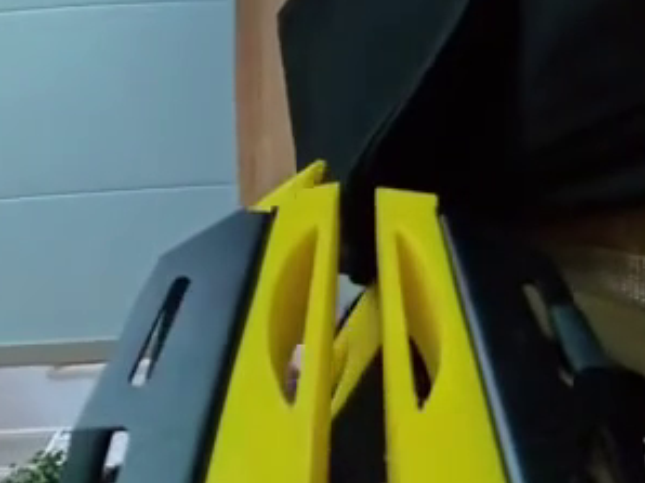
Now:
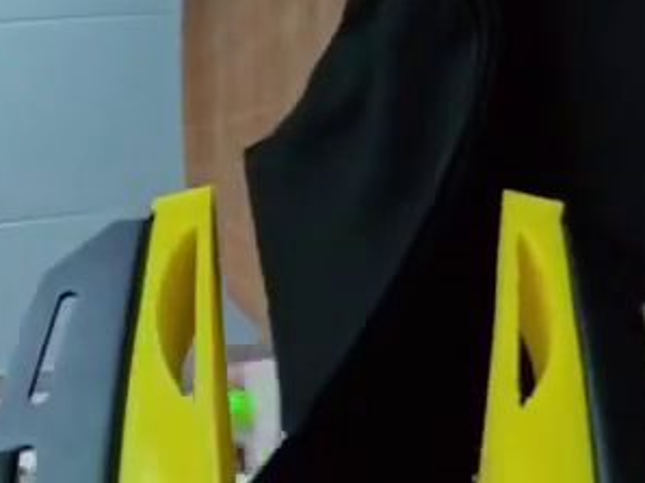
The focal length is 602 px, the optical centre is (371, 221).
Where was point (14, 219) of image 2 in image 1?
[75, 190]
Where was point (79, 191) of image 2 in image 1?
[138, 164]
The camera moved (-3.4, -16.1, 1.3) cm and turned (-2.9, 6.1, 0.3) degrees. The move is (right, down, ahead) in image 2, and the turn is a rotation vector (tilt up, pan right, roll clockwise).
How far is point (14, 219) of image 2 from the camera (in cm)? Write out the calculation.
Match in image 1: (75, 190)
Lens distortion: too large to triangulate
Depth by eye ≈ 149.6 cm
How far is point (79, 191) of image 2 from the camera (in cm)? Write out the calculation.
Match in image 1: (138, 164)
Lens distortion: too large to triangulate
Depth by eye ≈ 156.3 cm
